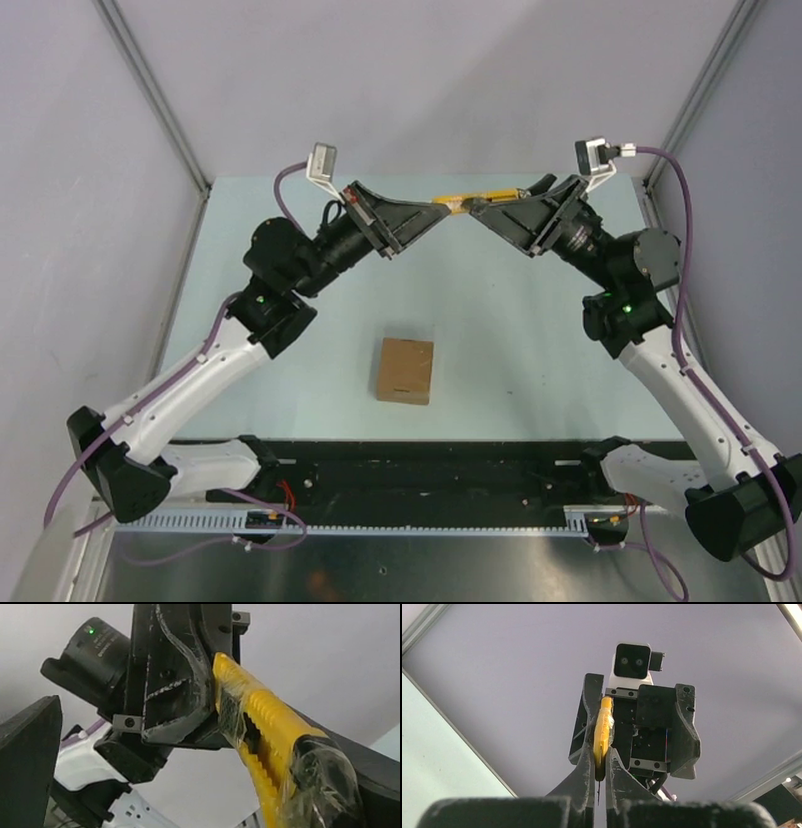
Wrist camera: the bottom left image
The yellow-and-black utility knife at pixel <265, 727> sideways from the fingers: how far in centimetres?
3.0 cm right.
